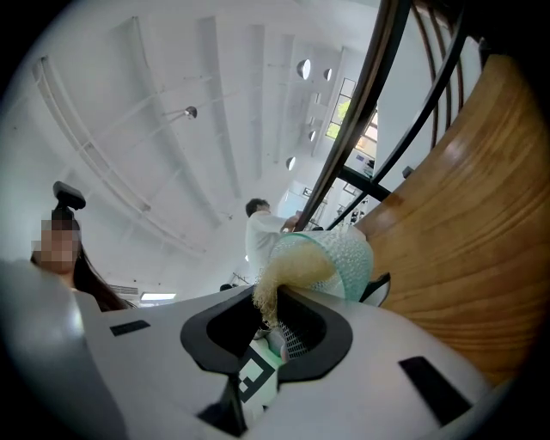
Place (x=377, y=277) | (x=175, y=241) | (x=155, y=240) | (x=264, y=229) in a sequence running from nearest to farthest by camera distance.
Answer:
1. (x=377, y=277)
2. (x=264, y=229)
3. (x=155, y=240)
4. (x=175, y=241)

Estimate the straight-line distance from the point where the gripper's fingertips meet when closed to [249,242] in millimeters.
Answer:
1015

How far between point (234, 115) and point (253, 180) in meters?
2.394

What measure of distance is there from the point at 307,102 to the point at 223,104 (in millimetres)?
3545

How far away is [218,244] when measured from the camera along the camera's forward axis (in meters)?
4.061

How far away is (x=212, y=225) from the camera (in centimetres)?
399.0

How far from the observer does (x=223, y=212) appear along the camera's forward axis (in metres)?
4.195

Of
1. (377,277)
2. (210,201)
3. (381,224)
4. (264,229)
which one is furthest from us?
(210,201)

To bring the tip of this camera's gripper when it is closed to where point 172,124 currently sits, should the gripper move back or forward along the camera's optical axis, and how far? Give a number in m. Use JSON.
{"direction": "forward", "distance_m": 1.608}

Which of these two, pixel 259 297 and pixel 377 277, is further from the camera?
pixel 377 277

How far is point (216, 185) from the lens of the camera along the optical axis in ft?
11.382

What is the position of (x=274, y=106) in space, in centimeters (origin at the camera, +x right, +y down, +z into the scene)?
(7.9, -368.3, 338.4)

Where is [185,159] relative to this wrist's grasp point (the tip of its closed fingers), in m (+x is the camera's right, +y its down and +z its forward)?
(-1.841, -1.352, 2.205)

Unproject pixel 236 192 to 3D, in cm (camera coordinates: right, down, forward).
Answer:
(-125.6, -100.5, 446.2)

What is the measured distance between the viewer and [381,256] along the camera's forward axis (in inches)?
12.89

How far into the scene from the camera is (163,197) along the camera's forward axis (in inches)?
89.77

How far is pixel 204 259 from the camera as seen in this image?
396.3 centimetres

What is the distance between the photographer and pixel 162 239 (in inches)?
102.37

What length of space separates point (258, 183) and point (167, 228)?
11.413ft

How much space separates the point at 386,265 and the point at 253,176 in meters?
4.853

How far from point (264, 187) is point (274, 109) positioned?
2.787 metres

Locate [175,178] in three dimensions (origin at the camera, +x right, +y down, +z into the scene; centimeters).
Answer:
(-208.9, -91.3, 236.6)

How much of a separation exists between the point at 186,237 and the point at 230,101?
3722mm

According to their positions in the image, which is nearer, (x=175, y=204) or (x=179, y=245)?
(x=175, y=204)

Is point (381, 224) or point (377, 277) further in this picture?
point (381, 224)

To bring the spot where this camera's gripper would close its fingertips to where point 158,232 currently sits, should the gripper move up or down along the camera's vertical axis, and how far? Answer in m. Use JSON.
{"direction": "down", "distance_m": 0.228}

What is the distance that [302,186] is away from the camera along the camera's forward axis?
5100 mm
